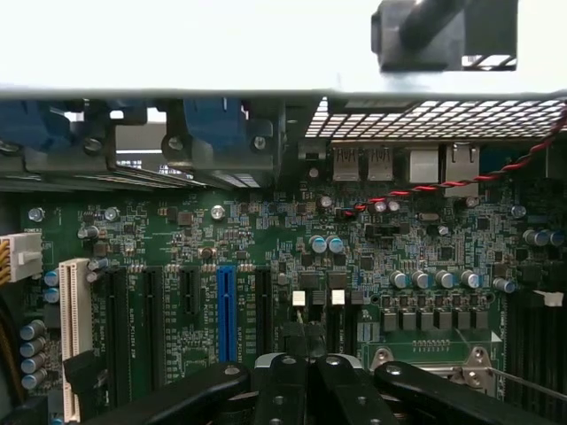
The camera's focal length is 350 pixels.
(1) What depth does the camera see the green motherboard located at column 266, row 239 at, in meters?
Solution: 0.196
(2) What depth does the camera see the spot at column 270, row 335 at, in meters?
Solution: 0.195
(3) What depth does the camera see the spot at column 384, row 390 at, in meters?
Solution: 0.093
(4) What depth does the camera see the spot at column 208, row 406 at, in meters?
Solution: 0.084
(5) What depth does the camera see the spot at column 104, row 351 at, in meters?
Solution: 0.196
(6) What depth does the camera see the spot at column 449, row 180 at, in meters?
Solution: 0.167
